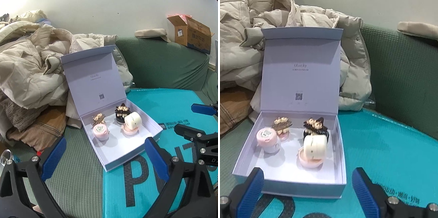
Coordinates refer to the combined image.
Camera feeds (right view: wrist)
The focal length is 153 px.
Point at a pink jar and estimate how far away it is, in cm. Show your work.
Position in the image: (267, 140)
Endpoints: (263, 128), (272, 154)
Apparent size = √((272 - 263)² + (154 - 128)²) = 28 px
True size ≈ 6.8 cm
Distance from the camera = focal length · true size / apparent size = 153 · 6.8 / 28 = 37.2 cm
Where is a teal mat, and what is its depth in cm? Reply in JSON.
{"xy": [395, 155], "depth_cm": 38.4}
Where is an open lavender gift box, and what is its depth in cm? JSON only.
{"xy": [289, 186], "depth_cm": 27.1}
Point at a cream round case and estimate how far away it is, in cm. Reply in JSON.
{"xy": [315, 147], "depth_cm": 31.4}
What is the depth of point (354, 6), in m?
0.494
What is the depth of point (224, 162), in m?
0.358
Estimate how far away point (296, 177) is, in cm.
33.2
